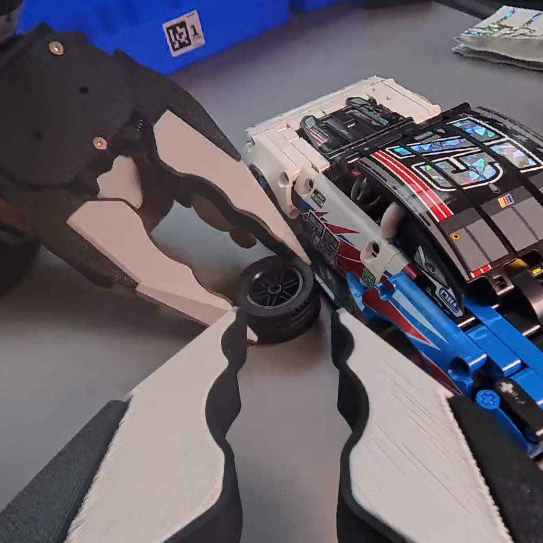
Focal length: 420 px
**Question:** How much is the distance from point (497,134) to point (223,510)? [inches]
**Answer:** ~7.8 inches

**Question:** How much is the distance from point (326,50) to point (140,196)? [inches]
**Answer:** ~13.0 inches

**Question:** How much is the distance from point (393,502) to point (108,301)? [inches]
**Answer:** ~9.8 inches

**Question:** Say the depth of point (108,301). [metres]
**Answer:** ~0.278 metres

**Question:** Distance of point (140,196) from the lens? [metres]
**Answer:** ~0.242 metres

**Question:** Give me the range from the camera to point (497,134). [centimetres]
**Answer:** ~19.8 centimetres

